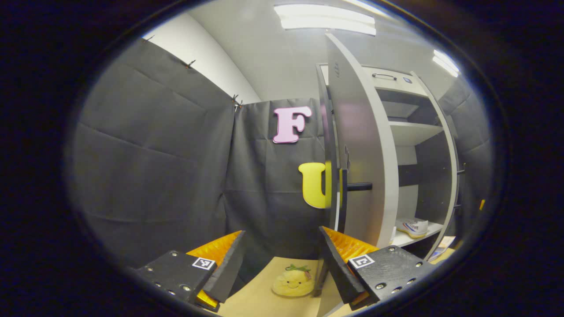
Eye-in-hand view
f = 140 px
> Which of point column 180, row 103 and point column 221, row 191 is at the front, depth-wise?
Point column 180, row 103.
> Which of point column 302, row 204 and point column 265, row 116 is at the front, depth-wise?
Point column 302, row 204.
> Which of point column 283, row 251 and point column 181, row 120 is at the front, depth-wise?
Point column 181, row 120.
